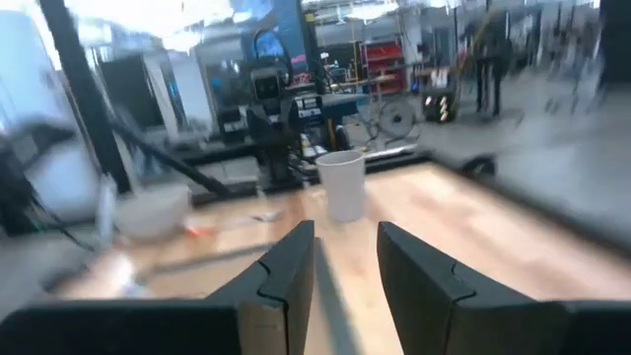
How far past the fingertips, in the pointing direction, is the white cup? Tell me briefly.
The along-axis distance from the fingertips to the white cup works out to 0.394 m.
